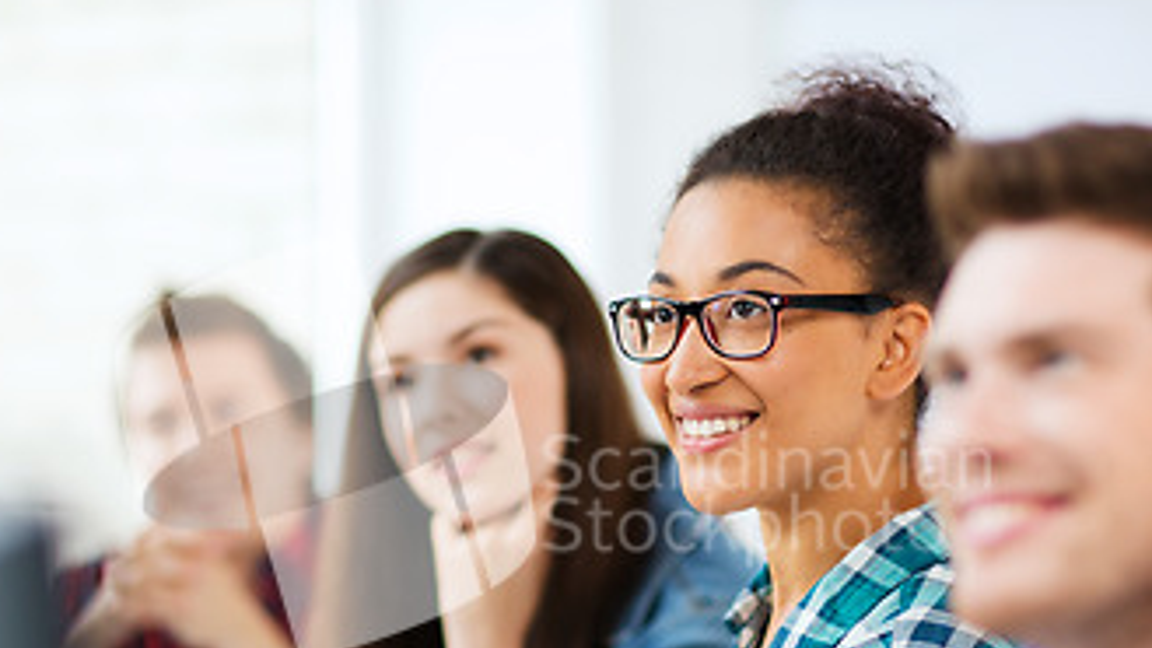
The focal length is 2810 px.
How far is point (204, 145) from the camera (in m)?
3.580
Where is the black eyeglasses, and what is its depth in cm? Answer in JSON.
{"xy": [723, 320], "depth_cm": 170.3}
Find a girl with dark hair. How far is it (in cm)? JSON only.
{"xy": [824, 604], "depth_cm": 165.9}
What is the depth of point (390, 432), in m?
2.168
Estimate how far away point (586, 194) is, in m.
3.692
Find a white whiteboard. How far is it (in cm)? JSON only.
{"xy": [1101, 33], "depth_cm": 389.9}
